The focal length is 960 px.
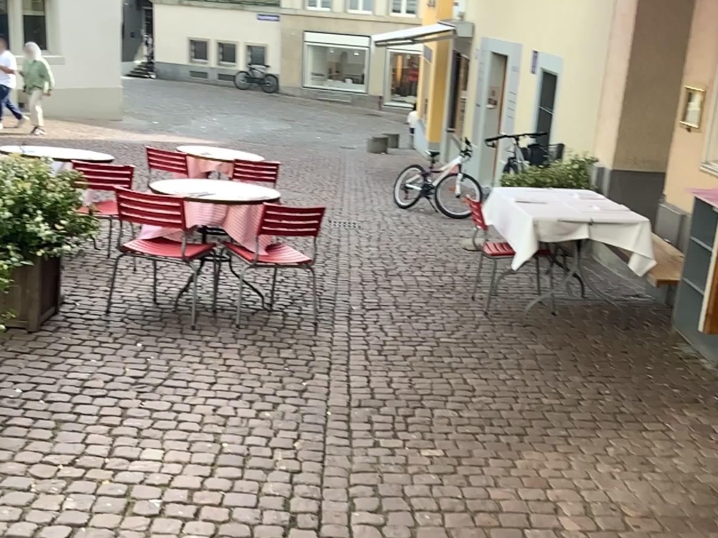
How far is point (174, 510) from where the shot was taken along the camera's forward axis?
10.1 feet

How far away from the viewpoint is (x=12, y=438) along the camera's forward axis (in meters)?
3.54

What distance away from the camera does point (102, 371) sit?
4.48 metres

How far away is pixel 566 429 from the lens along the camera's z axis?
163 inches

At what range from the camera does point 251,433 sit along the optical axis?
3871 mm

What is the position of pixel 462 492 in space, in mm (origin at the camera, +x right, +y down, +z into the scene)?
(372, 800, 3390)

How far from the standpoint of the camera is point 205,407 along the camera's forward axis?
4.14 m

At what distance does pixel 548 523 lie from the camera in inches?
124

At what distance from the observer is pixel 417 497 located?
3.34 meters

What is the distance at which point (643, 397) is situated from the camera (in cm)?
464
